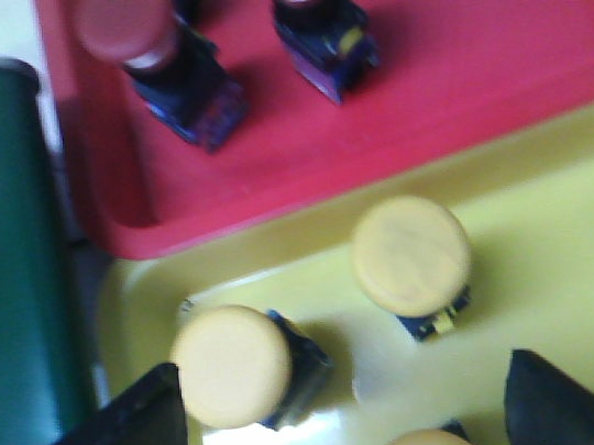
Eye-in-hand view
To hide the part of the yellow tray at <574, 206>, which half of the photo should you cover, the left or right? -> right
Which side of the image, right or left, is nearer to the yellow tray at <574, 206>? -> right
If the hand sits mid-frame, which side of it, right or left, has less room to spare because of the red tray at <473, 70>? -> right
